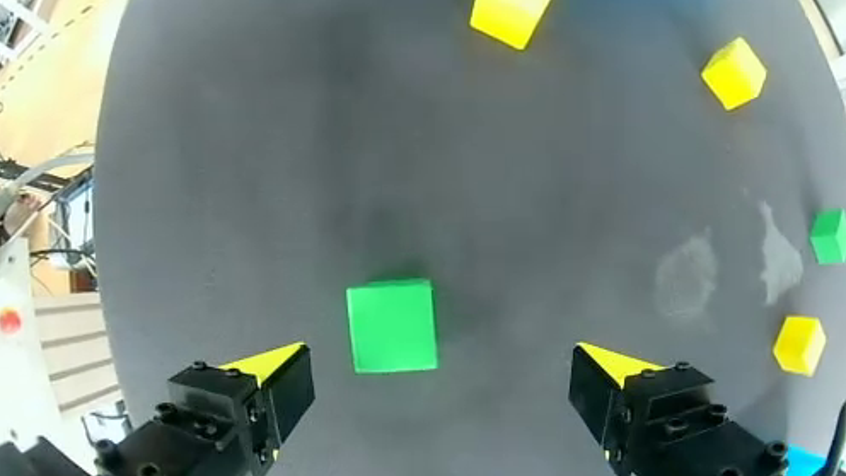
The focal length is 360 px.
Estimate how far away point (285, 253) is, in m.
0.144
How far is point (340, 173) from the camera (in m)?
0.149
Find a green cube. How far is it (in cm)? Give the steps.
Location: (394, 325)
Edge pixels: (348, 330), (435, 323)
Size in pixels = sqrt((435 - 348)^2 + (330 - 323)^2) = 87 px
Actual size: about 2.9 cm
Depth = focal length * actual size / size in pixels = 360 * 2.9 / 87 = 12.0 cm
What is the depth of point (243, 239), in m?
0.143
